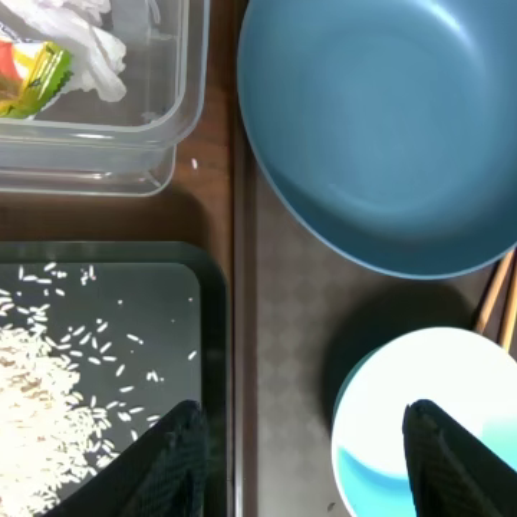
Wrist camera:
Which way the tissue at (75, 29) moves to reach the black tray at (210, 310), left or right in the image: right.
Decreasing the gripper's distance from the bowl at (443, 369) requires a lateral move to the right.
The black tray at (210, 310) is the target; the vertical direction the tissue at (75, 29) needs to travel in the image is down.
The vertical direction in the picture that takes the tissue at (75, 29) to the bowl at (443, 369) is down.
